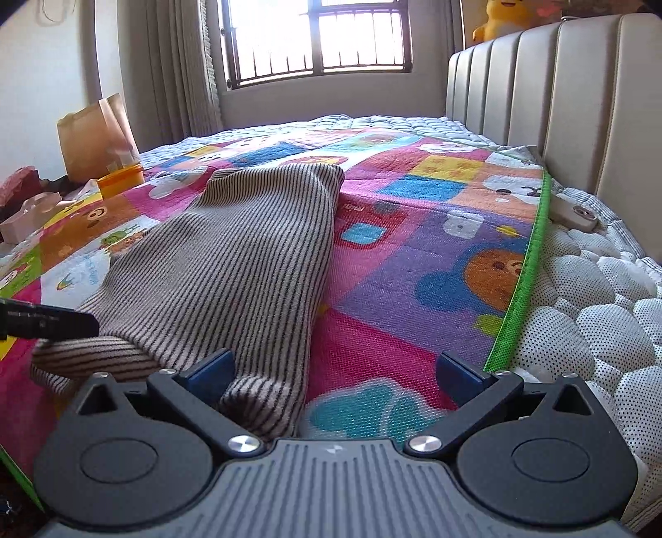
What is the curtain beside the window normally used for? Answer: It is used to block light and give privacy.
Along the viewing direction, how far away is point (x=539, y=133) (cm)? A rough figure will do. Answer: 47 cm.
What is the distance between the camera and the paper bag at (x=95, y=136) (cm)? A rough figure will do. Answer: 85 cm.
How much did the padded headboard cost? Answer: I can't tell from the photo.
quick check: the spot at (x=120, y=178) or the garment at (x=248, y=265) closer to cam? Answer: The garment.
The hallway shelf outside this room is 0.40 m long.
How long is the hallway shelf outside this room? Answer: 0.40 m
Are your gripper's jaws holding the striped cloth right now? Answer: No, they aren't holding it.
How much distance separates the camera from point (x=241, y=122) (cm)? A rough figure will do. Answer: 212 cm.
